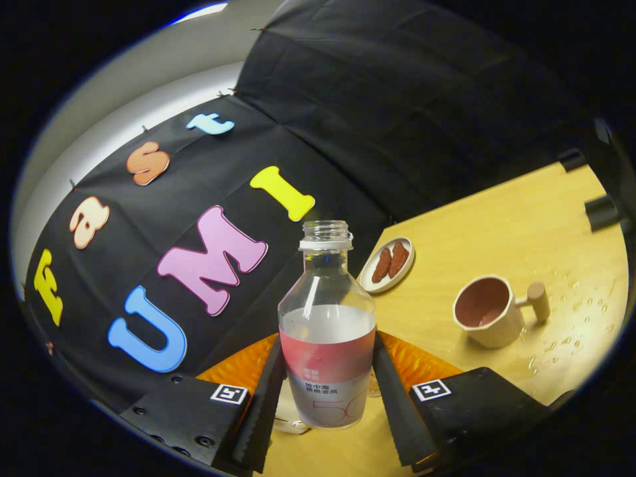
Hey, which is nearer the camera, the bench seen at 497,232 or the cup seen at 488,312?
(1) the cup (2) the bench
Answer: (1)
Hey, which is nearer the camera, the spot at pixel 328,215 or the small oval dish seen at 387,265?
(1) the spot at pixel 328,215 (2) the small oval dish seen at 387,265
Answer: (2)
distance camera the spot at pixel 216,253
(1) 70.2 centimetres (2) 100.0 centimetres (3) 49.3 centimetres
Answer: (1)
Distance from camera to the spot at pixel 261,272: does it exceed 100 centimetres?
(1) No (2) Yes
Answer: (1)
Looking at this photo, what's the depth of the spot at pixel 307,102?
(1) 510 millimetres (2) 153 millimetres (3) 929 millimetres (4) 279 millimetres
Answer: (3)
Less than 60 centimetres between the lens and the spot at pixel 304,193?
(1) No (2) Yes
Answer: (1)
